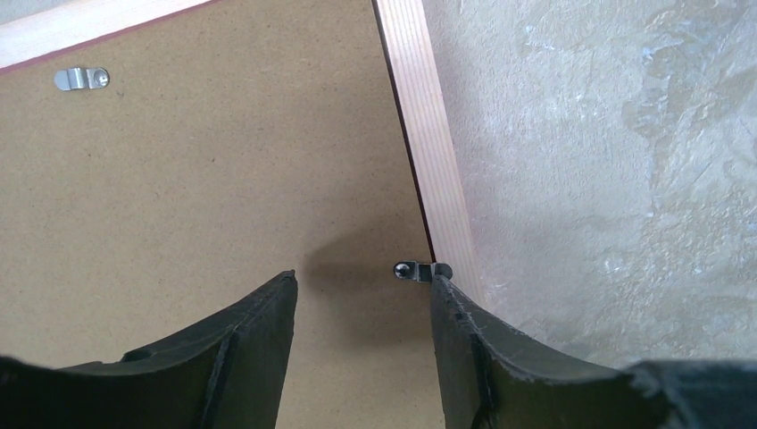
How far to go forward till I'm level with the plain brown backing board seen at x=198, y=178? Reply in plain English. Approximately 3.8 centimetres.
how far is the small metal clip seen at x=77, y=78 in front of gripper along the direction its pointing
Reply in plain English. Approximately 6.3 centimetres.
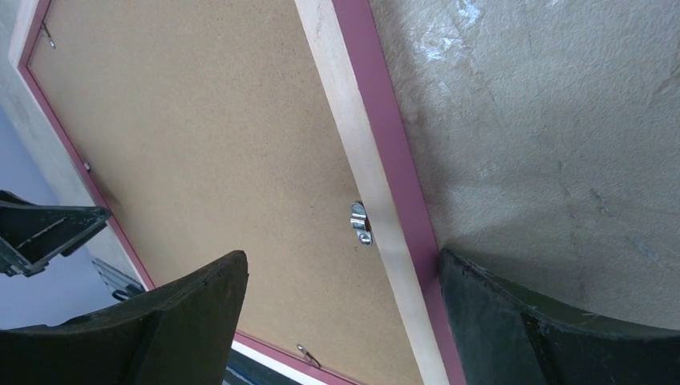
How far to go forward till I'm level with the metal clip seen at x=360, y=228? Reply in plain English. Approximately 2.0 centimetres.
